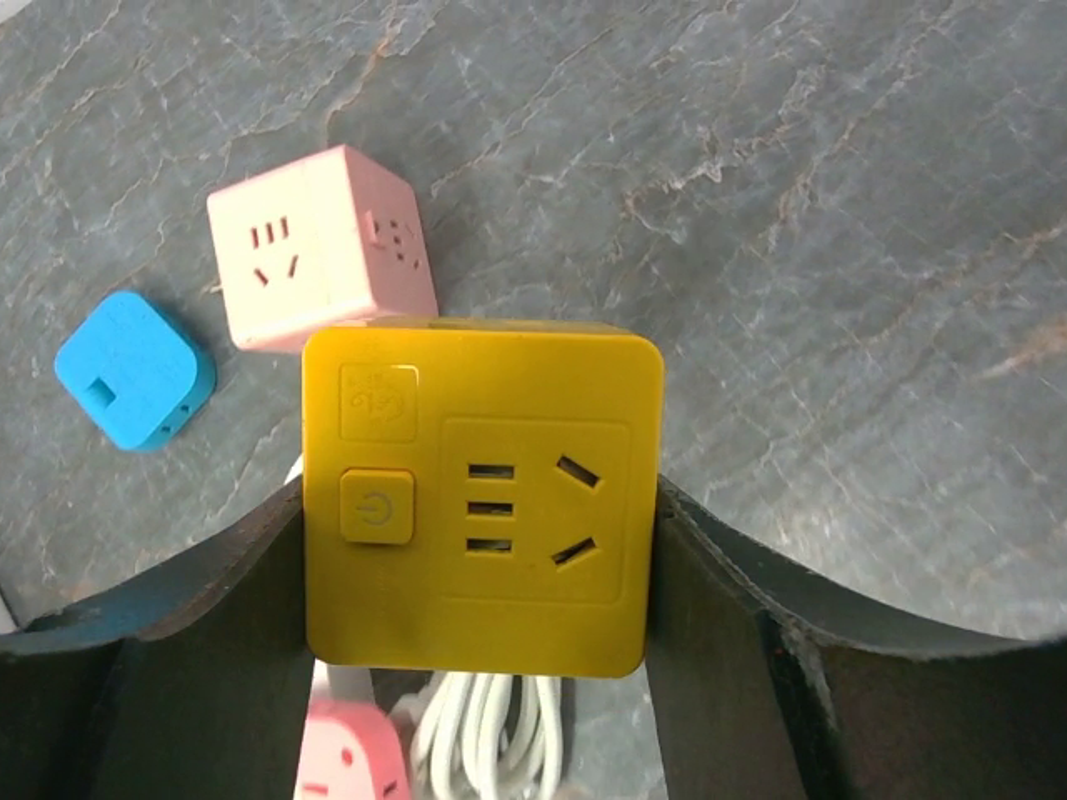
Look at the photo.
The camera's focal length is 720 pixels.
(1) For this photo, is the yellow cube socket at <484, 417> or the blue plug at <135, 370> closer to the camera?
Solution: yellow cube socket
